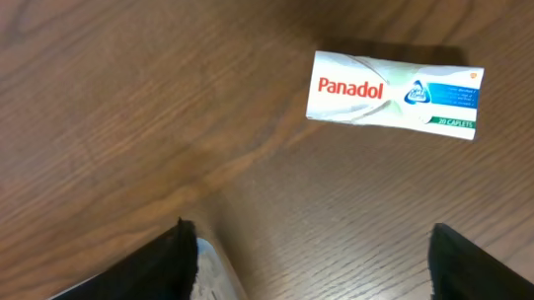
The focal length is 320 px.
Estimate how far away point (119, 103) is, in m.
0.30
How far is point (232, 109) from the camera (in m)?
0.28
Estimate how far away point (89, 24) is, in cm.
30.9
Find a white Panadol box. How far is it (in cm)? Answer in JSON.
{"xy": [367, 91], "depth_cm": 23.1}
